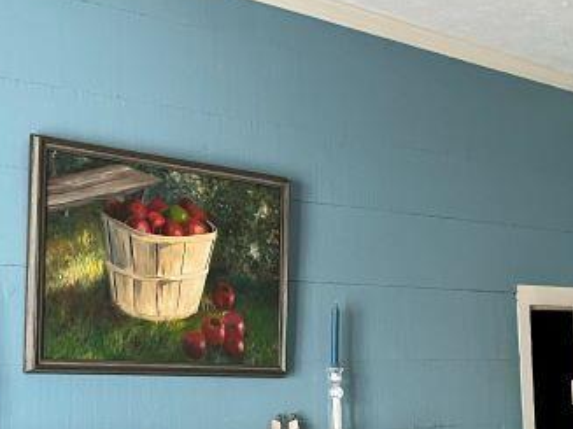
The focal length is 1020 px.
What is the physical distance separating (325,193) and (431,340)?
0.56 meters

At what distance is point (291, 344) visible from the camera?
254 cm

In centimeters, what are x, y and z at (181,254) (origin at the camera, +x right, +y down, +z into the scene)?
(-24, 9, 230)

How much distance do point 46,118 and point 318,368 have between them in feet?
3.13

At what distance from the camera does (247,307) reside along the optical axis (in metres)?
2.43

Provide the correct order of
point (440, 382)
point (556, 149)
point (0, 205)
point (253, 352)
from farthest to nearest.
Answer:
point (556, 149)
point (440, 382)
point (253, 352)
point (0, 205)

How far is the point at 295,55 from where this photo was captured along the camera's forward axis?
8.81 feet

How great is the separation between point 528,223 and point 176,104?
1.39 m

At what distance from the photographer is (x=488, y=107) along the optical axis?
3214mm

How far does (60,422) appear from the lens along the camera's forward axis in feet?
6.78

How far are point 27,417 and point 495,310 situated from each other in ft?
5.27

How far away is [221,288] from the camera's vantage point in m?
2.39

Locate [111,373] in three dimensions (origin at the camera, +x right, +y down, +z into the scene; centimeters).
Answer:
(-38, 34, 215)

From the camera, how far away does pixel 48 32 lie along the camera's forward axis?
2189 mm

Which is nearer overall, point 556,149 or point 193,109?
point 193,109

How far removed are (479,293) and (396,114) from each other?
1.98ft

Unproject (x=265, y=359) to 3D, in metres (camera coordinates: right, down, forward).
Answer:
(-0.05, 0.35, 2.45)

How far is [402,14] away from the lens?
2877 mm

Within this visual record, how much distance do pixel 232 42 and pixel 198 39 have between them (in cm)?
10

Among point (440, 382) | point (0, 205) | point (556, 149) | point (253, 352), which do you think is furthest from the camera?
point (556, 149)

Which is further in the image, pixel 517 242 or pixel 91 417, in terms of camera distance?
pixel 517 242

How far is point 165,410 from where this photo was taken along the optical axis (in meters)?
2.25

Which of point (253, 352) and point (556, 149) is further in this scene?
point (556, 149)
